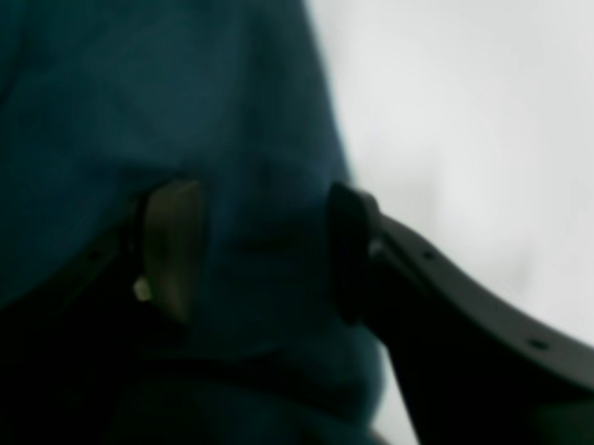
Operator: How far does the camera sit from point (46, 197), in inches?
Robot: About 4.3 inches.
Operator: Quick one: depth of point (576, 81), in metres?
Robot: 0.147 metres from the camera.
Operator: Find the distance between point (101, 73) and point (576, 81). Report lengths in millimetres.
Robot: They're about 184 millimetres apart.
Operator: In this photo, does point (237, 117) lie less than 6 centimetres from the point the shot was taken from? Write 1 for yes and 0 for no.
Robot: 0
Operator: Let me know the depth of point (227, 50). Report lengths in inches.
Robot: Looks like 4.6 inches.
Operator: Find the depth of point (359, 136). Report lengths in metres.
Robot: About 0.135 metres.
